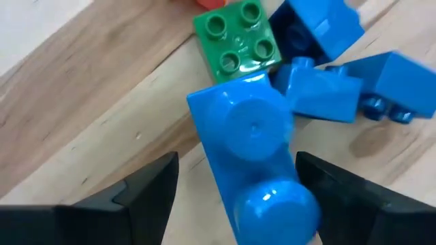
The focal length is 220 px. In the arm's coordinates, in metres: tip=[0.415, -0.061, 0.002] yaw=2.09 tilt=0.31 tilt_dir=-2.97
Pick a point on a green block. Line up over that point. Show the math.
Green block: pixel (236, 37)
Going straight down, the gripper lands at: (239, 162)
Error right in the picture ≈ -0.005 m
Error up in the picture ≈ 0.056 m
Picture right, in the arm's axes = (cos(yaw), sin(yaw)) = (cos(2.09), sin(2.09)) = (-0.496, 0.868)
Picture up, in the arm's axes = (-sin(yaw), cos(yaw)) = (-0.868, -0.496)
Move = error right × picture right + error up × picture up = -0.005 × (-0.496, 0.868) + 0.056 × (-0.868, -0.496) = (-0.046, -0.032) m
Target = tip + move = (0.415, -0.061) + (-0.046, -0.032) = (0.369, -0.093) m
Length of the move = √((-0.046)² + (-0.032)²) = 0.056 m
Lined up before the move (within 0.02 m)? 0.056 ≥ 0.02, so no
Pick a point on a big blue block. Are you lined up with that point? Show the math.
Big blue block: pixel (249, 153)
Going straight down, the gripper lands at: (239, 162)
Error right in the picture ≈ -0.005 m (as if seen from straight overhead; perspective puts the point's pixel right of the landing spot)
Error up in the picture ≈ 0.013 m
Picture right, in the arm's axes = (cos(yaw), sin(yaw)) = (cos(2.09), sin(2.09)) = (-0.496, 0.868)
Picture up, in the arm's axes = (-sin(yaw), cos(yaw)) = (-0.868, -0.496)
Move = error right × picture right + error up × picture up = -0.005 × (-0.496, 0.868) + 0.013 × (-0.868, -0.496) = (-0.009, -0.011) m
Target = tip + move = (0.415, -0.061) + (-0.009, -0.011) = (0.406, -0.072) m
Length of the move = √((-0.009)² + (-0.011)²) = 0.014 m
Lined up (within 0.02 m)? 0.014 < 0.02, so yes
